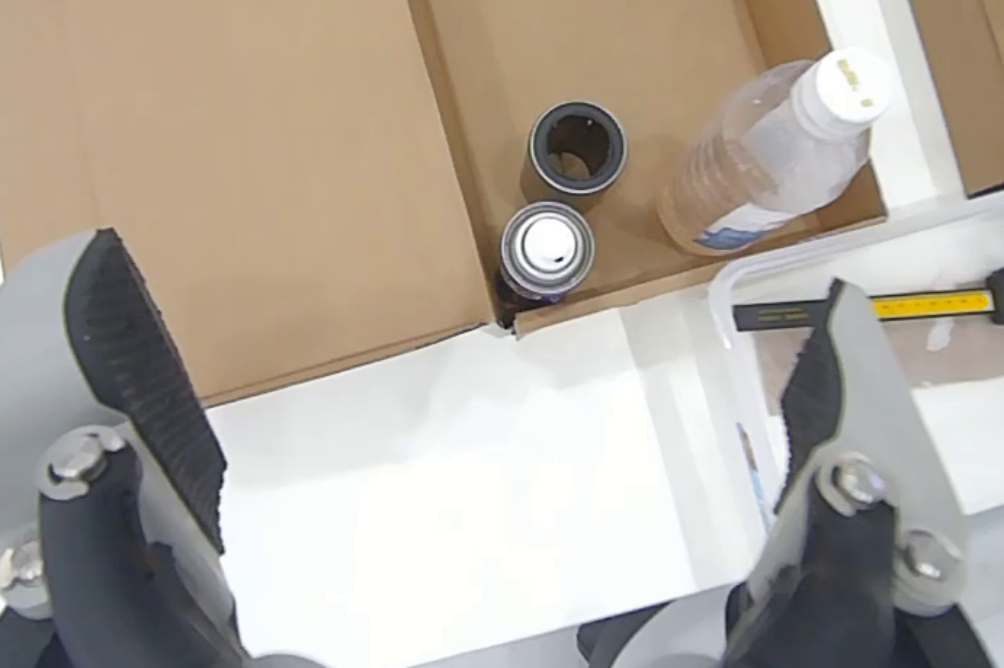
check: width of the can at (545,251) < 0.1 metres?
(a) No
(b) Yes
(b) Yes
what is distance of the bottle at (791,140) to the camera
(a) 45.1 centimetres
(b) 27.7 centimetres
(b) 27.7 centimetres
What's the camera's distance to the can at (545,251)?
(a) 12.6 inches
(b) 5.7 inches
(a) 12.6 inches
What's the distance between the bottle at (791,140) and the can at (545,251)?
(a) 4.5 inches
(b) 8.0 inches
(a) 4.5 inches
